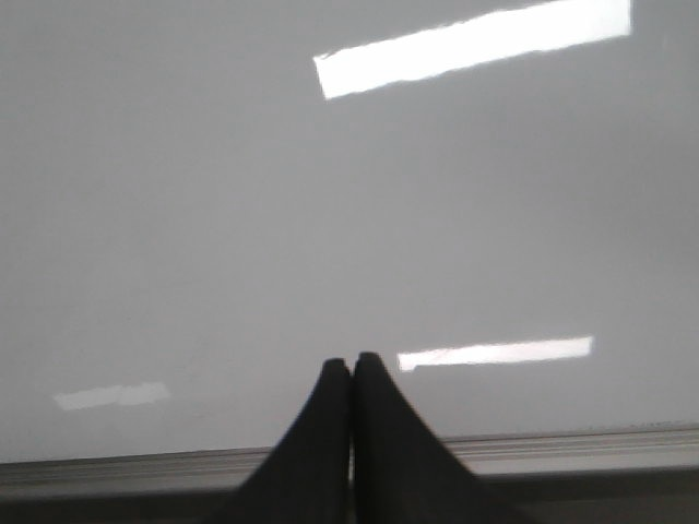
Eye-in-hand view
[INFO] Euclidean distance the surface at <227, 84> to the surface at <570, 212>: 20.1 cm
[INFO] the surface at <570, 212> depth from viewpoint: 26.2 cm
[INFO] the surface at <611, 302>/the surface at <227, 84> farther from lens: The surface at <227, 84>
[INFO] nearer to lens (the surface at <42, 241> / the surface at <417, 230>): The surface at <417, 230>
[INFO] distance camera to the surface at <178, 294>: 29.5 cm
